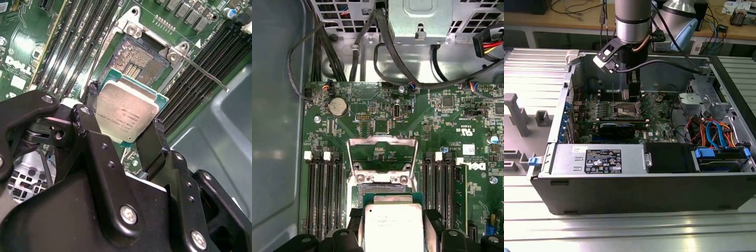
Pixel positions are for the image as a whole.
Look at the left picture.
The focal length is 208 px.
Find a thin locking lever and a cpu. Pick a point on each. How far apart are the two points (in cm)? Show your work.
Thin locking lever: at (208, 75), depth ≈ 19.9 cm
Cpu: at (126, 111), depth ≈ 14.5 cm
Difference across the image ≈ 9.3 cm
Depth difference = 19.9 - 14.5 = 5.4 cm
Distance = √(difference across the image² + depth difference²) = √(9.3² + 5.4²) = 10.8 cm
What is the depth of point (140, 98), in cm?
14.1
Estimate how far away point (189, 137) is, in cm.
23.2
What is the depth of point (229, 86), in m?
0.21
